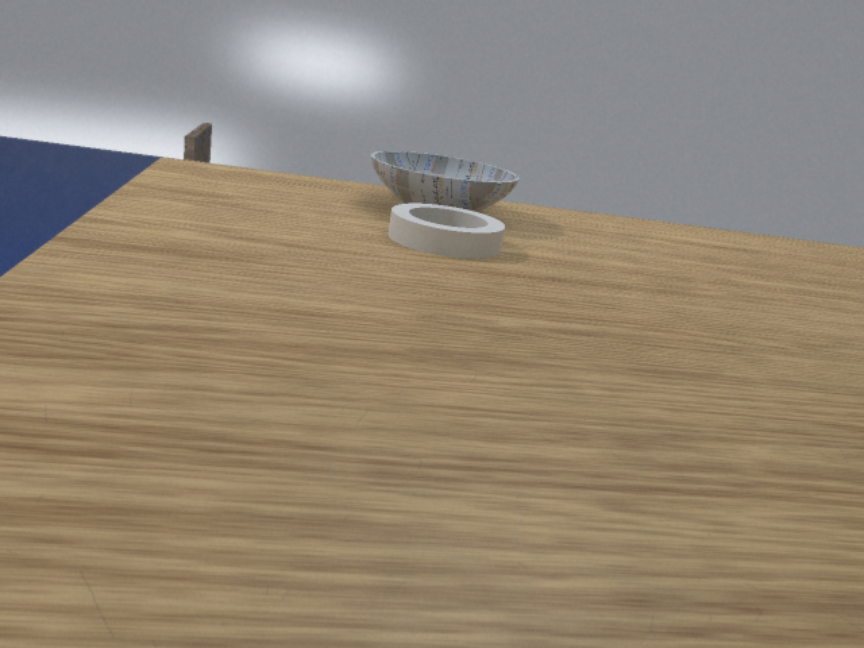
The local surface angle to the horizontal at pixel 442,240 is 90 deg.
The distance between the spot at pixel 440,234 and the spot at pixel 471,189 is 0.128 metres.
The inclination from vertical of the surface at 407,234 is 0 deg.
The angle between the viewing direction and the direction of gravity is 70 deg.
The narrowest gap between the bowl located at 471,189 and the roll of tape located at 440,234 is 0.017 metres.
